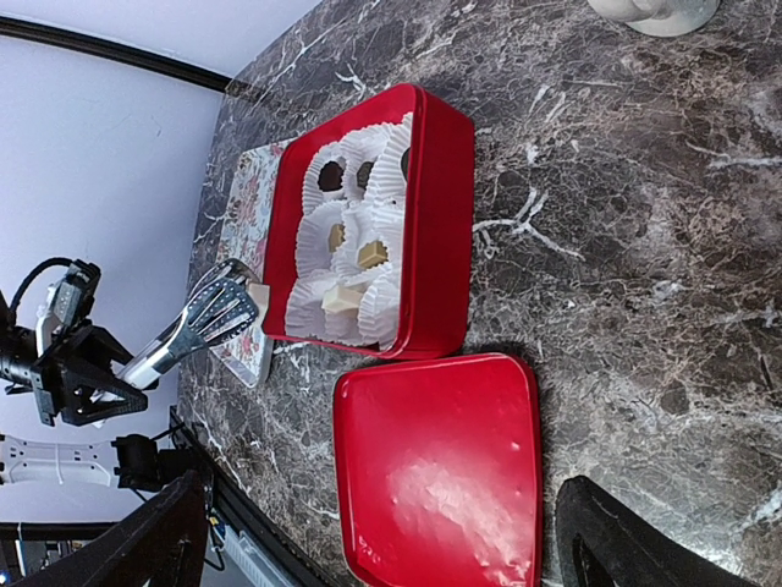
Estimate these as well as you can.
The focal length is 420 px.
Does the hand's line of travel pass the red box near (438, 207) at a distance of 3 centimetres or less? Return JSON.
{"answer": false}
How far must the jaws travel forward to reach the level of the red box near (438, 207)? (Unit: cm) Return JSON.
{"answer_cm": 19.0}
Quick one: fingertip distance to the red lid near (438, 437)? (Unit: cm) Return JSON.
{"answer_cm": 19.1}
